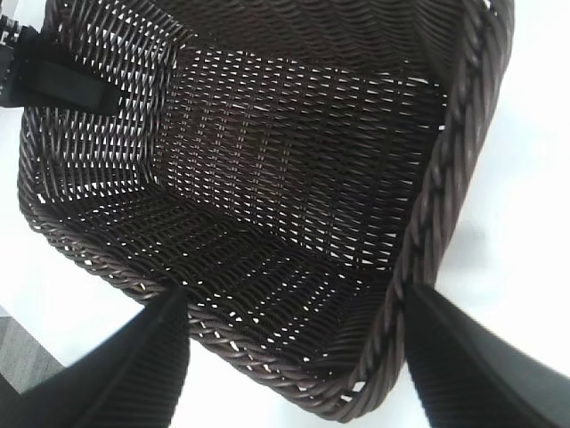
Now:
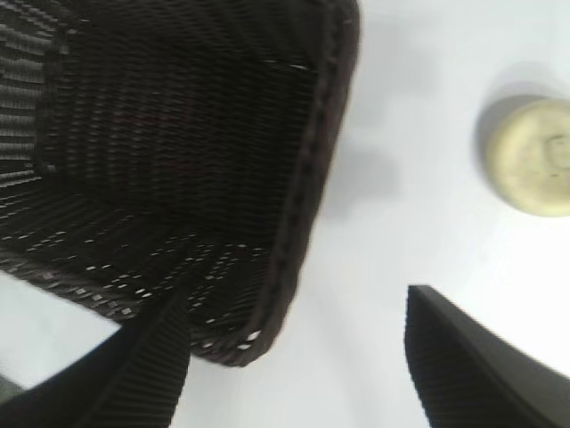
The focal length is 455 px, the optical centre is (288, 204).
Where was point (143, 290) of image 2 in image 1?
[235, 313]
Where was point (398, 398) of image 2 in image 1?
out of view
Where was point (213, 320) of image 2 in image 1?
[309, 359]
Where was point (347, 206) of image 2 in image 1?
[468, 259]
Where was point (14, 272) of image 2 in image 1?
[111, 279]
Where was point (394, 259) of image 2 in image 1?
[524, 328]
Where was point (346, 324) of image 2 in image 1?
hidden
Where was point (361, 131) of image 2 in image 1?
[490, 176]
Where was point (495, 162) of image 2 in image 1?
out of view
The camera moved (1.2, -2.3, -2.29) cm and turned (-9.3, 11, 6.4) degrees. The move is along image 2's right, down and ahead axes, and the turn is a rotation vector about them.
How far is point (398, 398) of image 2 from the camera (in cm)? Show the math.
In image 1: out of view, so can't triangulate
Depth: about 29.2 cm
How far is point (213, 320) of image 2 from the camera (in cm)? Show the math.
In image 1: (309, 359)
Lens distortion: small
Without the rotation = (309, 359) rotated by (9.3, -11, -6.4) degrees = (235, 283)
Parallax in y = 283 - 320 = -37 px
Pixels from centre = 283 - 204 = 79 px
Depth = (focal length * move down - pixels from centre * move ahead) / parallax = (455 * (-2.3) - 79 * (-2.29)) / (-37) = (-1046.5 - (-180.91)) / (-37) = -865.59 / (-37) = 23.4 cm
